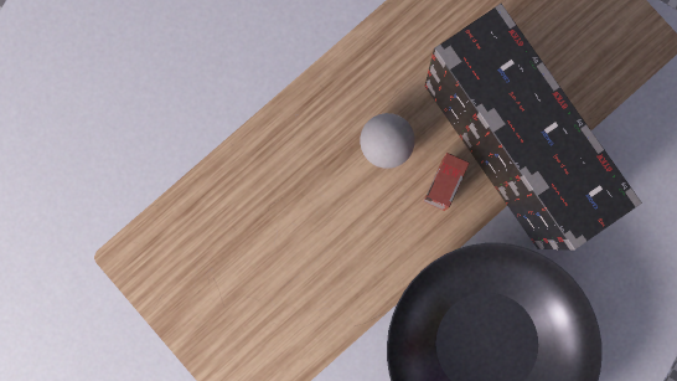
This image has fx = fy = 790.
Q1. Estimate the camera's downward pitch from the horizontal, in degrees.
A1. 85

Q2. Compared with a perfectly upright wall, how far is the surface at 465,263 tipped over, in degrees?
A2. 49

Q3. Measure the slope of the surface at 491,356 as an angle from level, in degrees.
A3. 0

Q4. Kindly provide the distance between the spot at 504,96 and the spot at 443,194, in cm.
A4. 13.1

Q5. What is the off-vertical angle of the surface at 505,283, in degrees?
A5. 63

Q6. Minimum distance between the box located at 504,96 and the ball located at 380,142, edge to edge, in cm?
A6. 4.0

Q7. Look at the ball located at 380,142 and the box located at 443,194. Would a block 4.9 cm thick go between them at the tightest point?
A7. no

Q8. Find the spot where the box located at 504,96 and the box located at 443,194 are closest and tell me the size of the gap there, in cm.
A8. 1.7

